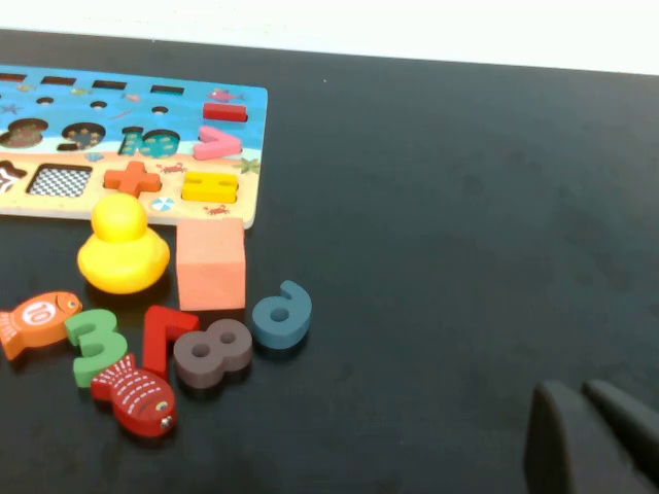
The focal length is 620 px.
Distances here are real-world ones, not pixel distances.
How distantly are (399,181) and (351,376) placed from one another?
0.576 ft

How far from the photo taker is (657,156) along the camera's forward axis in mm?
503

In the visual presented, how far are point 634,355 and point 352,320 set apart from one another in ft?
0.506

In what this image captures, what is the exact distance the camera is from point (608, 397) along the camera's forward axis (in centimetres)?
10.4

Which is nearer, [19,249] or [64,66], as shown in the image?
[19,249]

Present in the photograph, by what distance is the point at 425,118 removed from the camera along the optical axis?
1.671 feet

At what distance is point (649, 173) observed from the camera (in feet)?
1.583

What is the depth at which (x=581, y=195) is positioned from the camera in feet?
1.479

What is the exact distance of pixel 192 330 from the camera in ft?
1.007

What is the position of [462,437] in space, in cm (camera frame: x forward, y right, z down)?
(28.9, 6.5, 8.5)

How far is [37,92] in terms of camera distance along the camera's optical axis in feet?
1.535

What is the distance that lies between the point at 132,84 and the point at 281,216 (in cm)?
18.9

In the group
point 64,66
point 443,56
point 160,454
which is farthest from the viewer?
point 443,56

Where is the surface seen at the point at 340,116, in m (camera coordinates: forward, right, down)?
(0.496, 0.015, -0.110)

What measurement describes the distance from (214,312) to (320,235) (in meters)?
0.090

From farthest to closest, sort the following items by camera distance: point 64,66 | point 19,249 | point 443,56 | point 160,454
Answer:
point 443,56 → point 64,66 → point 19,249 → point 160,454

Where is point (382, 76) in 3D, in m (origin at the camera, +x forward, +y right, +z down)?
(0.558, 0.055, -0.159)

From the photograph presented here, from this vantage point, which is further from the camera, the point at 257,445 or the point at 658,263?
the point at 658,263

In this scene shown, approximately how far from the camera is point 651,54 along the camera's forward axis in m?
0.661

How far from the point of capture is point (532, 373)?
0.322 metres

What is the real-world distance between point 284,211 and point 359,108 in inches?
6.06

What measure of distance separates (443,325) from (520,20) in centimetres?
41.7

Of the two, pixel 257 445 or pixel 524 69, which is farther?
pixel 524 69
